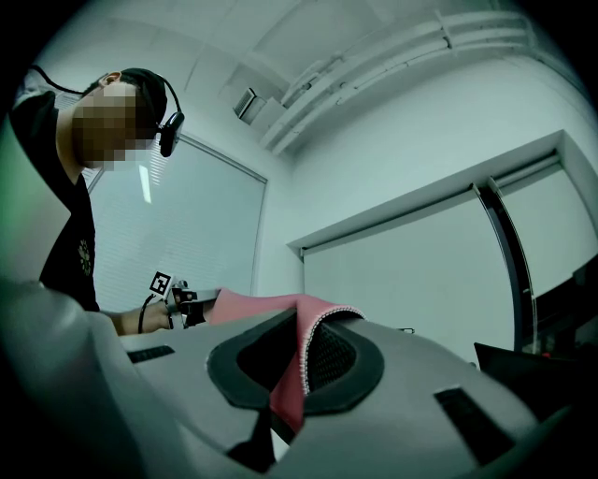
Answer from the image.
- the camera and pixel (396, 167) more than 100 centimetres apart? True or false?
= False.
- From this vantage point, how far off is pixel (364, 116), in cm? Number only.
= 98.8
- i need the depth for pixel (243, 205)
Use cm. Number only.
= 104.0
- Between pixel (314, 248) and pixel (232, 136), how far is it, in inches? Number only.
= 52.3
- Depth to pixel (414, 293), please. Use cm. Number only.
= 58.0
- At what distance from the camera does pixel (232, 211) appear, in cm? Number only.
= 95.5
